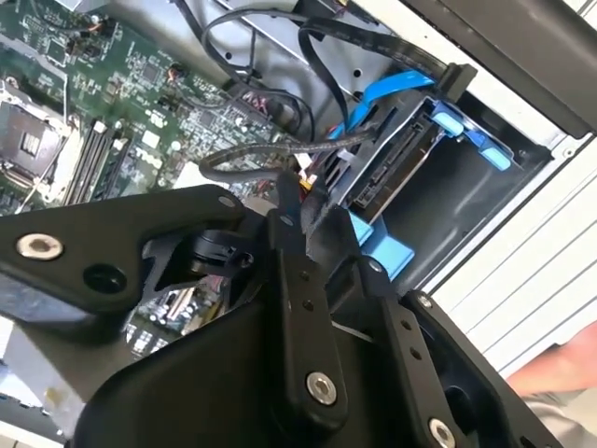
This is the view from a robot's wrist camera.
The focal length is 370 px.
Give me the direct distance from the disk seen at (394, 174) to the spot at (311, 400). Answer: 16.4 centimeters
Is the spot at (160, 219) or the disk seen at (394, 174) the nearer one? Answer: the spot at (160, 219)
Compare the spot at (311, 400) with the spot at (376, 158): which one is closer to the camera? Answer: the spot at (311, 400)
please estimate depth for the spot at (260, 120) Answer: 32.5 centimeters
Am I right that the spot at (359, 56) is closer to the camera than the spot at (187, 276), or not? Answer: no
